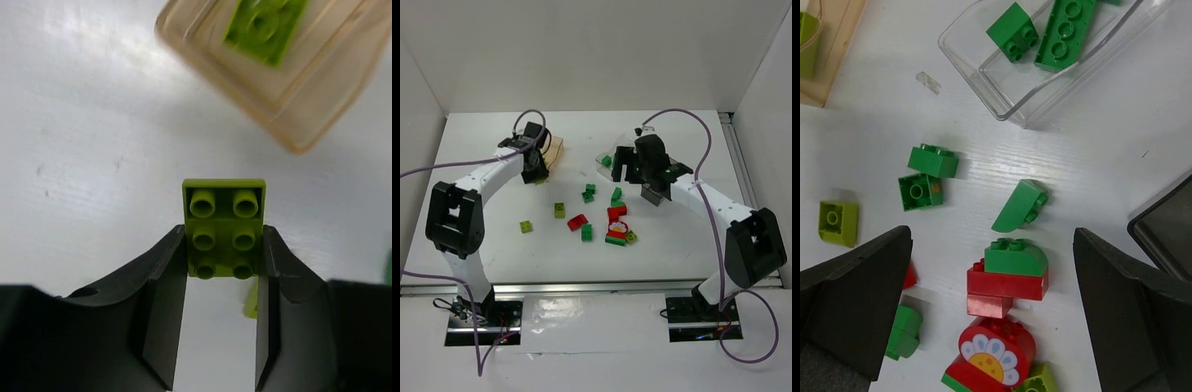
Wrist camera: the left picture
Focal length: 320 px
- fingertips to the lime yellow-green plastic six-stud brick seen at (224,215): 0.8in
